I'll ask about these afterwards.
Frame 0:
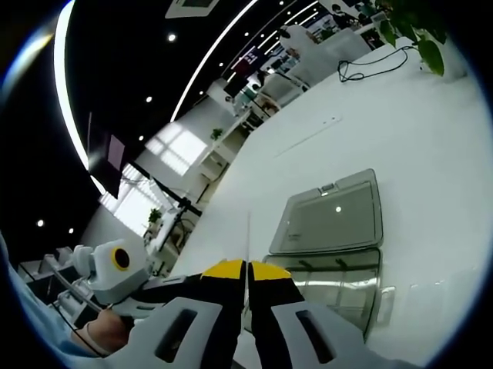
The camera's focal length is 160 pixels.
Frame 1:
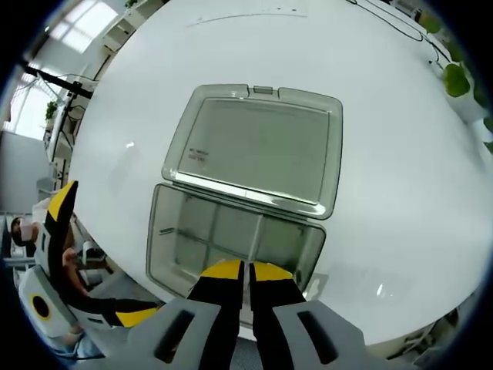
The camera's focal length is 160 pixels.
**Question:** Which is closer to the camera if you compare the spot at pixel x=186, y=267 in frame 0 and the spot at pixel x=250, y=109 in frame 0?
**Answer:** The spot at pixel x=186, y=267 in frame 0

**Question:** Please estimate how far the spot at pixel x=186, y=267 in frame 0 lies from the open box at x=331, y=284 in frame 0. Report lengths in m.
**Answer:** 0.55 m

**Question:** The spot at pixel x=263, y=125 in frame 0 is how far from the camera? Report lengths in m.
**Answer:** 1.08 m

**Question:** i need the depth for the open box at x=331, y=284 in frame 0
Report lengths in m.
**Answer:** 0.16 m

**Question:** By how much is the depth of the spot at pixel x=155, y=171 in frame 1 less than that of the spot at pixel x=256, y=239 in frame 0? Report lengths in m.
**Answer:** 0.14 m

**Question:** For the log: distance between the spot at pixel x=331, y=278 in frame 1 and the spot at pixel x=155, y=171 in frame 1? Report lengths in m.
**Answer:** 0.26 m

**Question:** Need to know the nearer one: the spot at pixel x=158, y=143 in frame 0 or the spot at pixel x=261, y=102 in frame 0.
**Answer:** The spot at pixel x=261, y=102 in frame 0

